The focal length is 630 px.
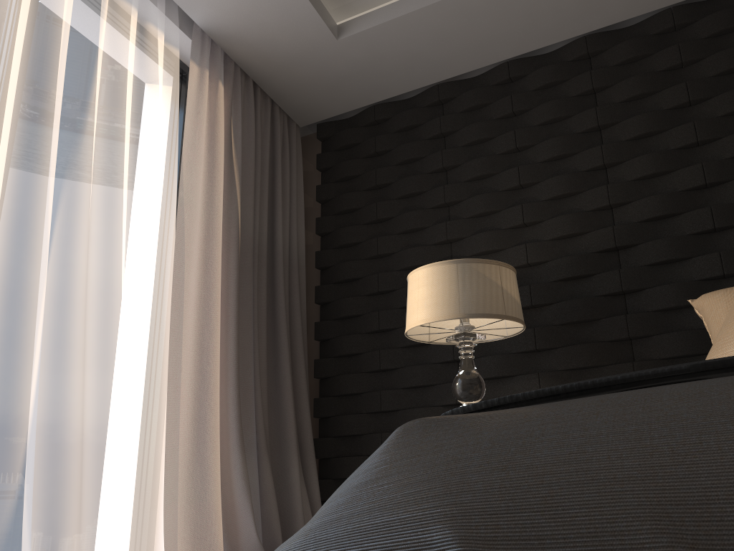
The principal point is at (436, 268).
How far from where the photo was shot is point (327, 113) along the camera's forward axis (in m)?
3.64

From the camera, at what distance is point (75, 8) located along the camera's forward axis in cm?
227

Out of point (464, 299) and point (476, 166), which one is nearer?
point (464, 299)

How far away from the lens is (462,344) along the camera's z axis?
238 centimetres

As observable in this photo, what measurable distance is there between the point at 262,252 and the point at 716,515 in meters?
2.91

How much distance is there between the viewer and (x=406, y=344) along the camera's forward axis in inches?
121

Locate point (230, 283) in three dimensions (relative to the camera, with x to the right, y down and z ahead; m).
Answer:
(-0.90, 0.06, 2.75)

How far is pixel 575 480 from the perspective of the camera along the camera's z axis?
1.67ft

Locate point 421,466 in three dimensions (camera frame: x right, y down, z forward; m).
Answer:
(-0.02, 0.19, 0.62)

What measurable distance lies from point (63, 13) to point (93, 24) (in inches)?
6.3

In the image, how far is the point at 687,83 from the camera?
2.78 m

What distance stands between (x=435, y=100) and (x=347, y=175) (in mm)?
634

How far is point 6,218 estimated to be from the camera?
1915 millimetres

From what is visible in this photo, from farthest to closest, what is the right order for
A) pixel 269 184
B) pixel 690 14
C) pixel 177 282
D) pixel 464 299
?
pixel 269 184, pixel 690 14, pixel 177 282, pixel 464 299

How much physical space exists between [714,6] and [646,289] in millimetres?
1346

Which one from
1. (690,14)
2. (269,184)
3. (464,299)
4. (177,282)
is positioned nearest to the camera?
(464,299)

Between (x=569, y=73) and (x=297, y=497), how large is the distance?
236 centimetres

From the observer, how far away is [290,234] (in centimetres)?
345

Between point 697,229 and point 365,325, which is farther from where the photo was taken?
point 365,325

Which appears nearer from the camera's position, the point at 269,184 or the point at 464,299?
the point at 464,299

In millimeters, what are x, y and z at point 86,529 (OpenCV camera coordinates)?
(-1124, 836, 2024)

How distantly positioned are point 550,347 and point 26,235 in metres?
1.99

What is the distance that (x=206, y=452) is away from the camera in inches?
96.9
